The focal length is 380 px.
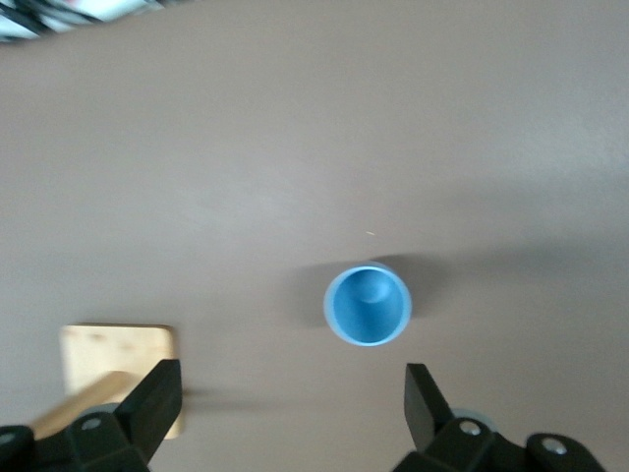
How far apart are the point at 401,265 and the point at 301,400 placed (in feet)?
0.723

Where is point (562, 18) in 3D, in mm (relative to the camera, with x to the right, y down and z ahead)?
(264, -239, 407)

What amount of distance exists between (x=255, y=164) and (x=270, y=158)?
0.022 meters

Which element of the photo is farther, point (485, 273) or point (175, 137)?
point (175, 137)

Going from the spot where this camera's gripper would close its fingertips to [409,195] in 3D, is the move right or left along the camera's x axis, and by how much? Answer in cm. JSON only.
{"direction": "right", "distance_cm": 11.9}

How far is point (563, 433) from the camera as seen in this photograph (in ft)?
1.471

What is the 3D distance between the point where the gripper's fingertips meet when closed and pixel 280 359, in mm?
348

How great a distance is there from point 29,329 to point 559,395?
71.8 cm

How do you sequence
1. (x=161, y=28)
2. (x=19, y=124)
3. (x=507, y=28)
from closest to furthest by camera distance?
(x=507, y=28) → (x=161, y=28) → (x=19, y=124)

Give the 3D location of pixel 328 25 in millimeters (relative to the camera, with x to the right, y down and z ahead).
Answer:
(13, -254, 446)

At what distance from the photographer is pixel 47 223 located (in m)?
0.532

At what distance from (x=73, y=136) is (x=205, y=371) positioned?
0.366m

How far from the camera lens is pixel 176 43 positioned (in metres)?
0.477

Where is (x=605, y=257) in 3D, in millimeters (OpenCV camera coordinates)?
(323, 19, 423)

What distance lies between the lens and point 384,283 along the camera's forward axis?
1.518 ft

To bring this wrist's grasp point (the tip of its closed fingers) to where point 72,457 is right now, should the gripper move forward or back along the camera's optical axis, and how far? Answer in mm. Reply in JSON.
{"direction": "back", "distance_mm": 69}

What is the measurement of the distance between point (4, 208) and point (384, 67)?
558mm

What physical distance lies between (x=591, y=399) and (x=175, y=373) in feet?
1.621

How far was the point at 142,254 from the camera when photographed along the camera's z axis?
513 millimetres

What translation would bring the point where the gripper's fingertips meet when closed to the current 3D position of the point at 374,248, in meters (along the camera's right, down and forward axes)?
(0.080, -0.053, 0.299)

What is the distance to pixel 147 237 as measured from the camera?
50.9 cm

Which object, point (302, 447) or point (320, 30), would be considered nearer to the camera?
point (320, 30)

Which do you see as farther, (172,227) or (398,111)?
(172,227)

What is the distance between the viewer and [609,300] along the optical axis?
1.401ft

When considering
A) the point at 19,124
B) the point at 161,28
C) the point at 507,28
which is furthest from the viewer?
the point at 19,124

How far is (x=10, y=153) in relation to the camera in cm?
53.0

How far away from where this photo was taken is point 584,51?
0.407 metres
